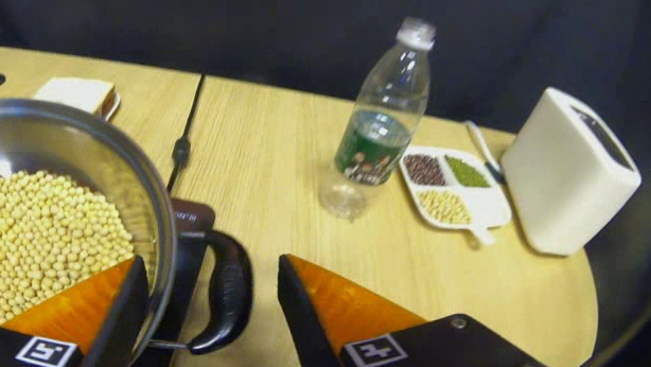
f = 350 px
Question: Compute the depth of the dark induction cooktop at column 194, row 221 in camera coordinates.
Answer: I'd estimate 27.3 cm.

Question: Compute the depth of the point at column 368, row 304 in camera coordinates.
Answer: I'd estimate 11.5 cm.

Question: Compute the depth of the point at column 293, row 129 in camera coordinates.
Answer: I'd estimate 49.2 cm.

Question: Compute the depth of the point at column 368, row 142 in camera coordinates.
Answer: I'd estimate 31.6 cm.

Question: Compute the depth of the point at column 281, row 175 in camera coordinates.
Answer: I'd estimate 41.7 cm.

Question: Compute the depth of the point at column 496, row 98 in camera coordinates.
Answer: I'd estimate 69.1 cm.

